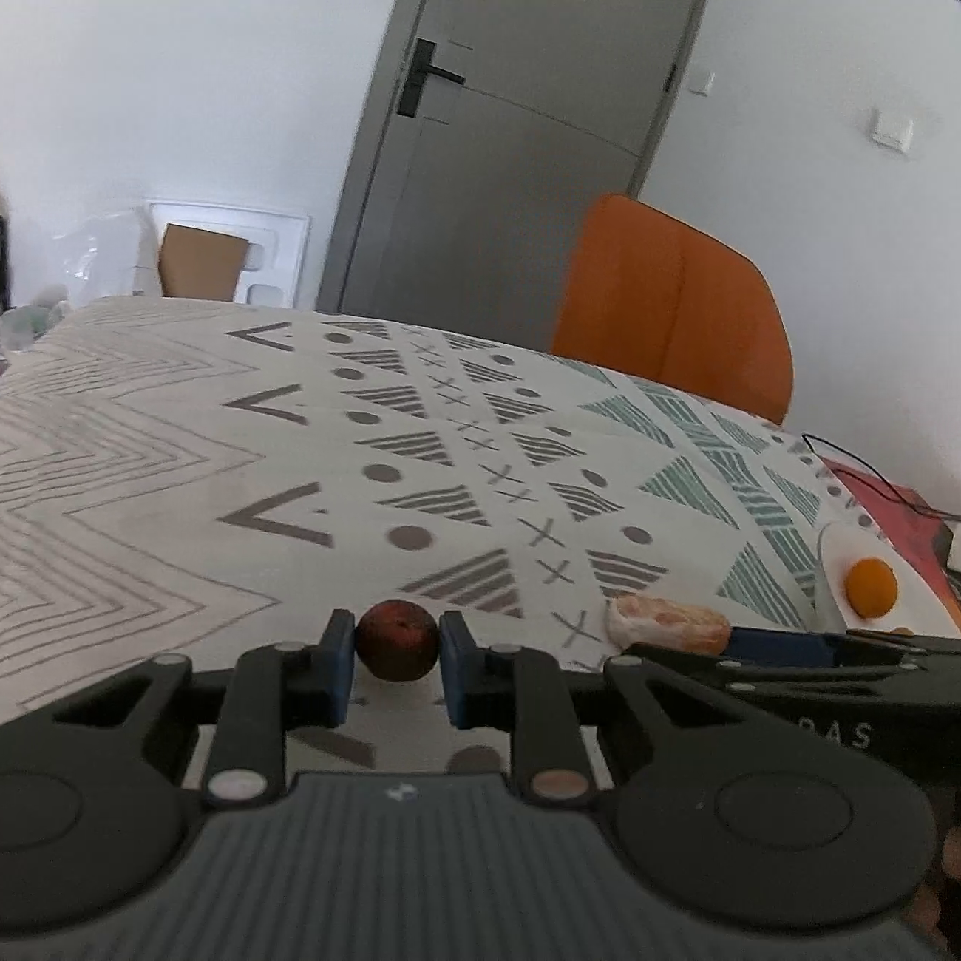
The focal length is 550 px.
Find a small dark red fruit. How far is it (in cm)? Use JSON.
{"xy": [398, 647], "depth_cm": 13.6}
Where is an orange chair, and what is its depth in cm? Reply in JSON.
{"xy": [672, 311], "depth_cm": 70.7}
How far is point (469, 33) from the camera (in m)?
1.079
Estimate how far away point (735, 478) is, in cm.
36.0
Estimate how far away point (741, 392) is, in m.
0.735
